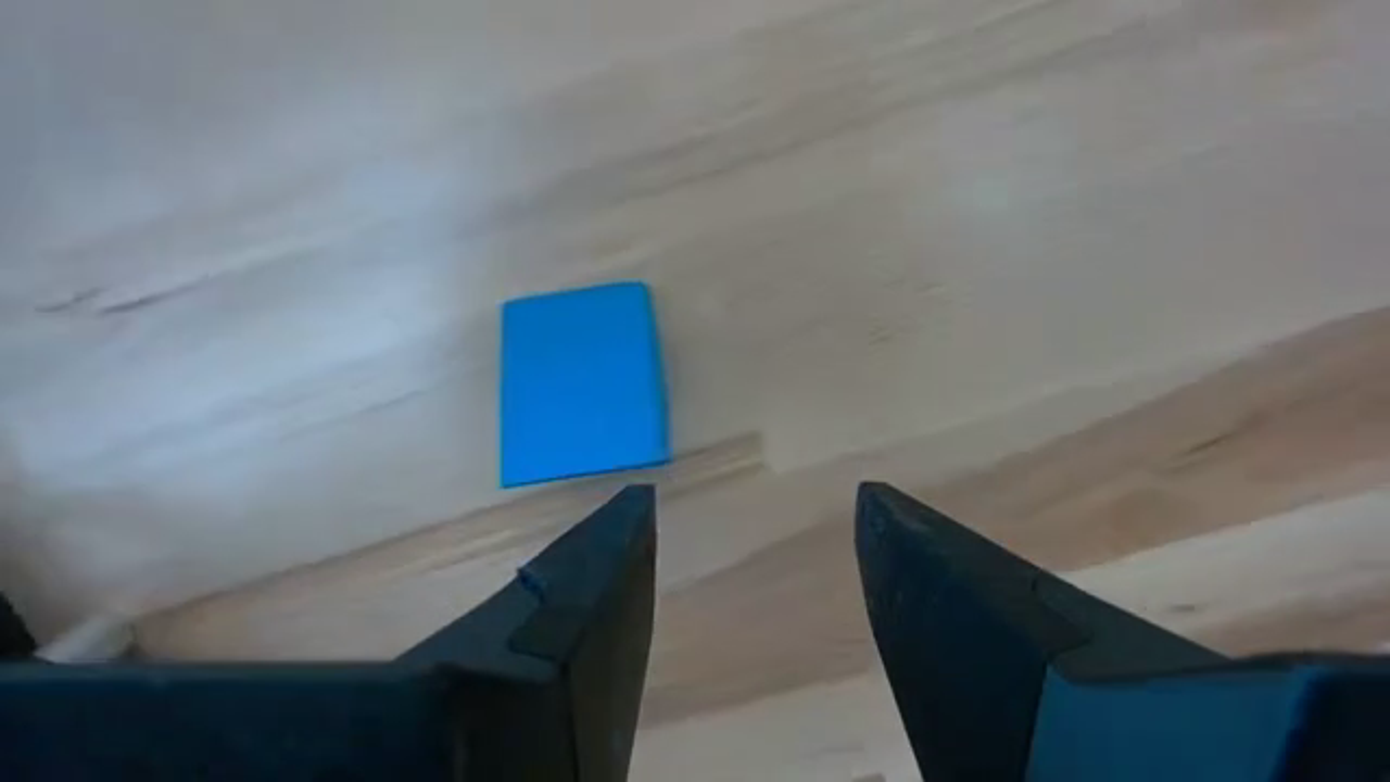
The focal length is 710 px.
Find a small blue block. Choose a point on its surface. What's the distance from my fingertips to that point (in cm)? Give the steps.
Where the fingertips would meet: pixel (765, 520), depth ~ 11.0 cm
Small blue block: pixel (580, 346), depth ~ 13.7 cm
Ahead = object depth - fingertip depth = 13.7 - 11.0 = 2.7 cm
Right of the fingertips ~ -3.3 cm
Down from the fingertips ~ -2.9 cm
Total distance = sqrt(ahead**2 + right**2 + down**2) = sqrt(2.7**2 + (-3.3)**2 + (-2.9)**2) = 5.2 cm
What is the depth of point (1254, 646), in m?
0.18
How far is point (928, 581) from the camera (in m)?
0.08
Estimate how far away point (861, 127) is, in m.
0.14
